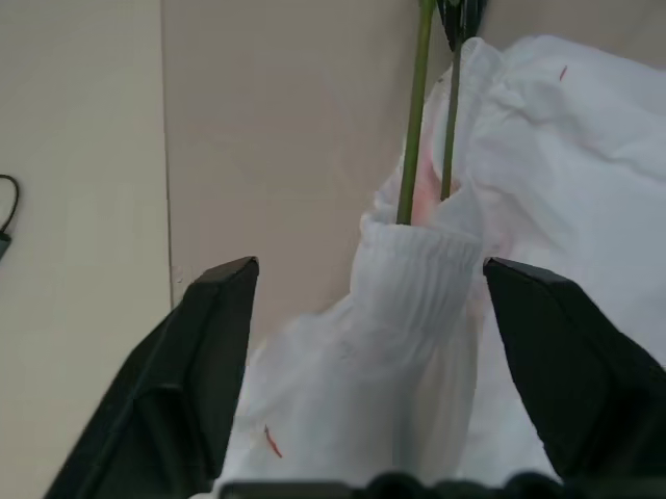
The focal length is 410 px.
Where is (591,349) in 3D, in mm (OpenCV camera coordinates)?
(42, 16, 66)

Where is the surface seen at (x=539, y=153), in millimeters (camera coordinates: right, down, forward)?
(118, -56, 234)

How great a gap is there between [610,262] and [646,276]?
0.02m

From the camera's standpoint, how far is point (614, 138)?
0.22 metres

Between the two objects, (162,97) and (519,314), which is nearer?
(519,314)

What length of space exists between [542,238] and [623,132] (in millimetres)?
73

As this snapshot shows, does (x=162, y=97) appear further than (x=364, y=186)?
Yes

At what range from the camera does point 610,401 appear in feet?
0.20

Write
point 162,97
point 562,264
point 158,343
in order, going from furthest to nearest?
point 162,97
point 562,264
point 158,343

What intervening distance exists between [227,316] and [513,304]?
6.2 centimetres

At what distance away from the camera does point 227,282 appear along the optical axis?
0.265 ft

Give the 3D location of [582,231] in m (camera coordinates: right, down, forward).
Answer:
(0.131, -0.010, 0.216)

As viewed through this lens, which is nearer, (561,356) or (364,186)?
(561,356)

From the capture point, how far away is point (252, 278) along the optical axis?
10.2 cm

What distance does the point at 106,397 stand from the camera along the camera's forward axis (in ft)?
0.20

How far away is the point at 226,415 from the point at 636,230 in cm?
22.3

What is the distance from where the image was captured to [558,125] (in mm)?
234

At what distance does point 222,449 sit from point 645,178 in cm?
24.1

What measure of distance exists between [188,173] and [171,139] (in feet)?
0.16

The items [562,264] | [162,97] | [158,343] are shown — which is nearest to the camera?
[158,343]

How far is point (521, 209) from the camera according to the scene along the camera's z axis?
229mm

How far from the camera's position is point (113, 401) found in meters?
0.06

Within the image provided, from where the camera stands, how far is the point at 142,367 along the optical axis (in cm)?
6.4
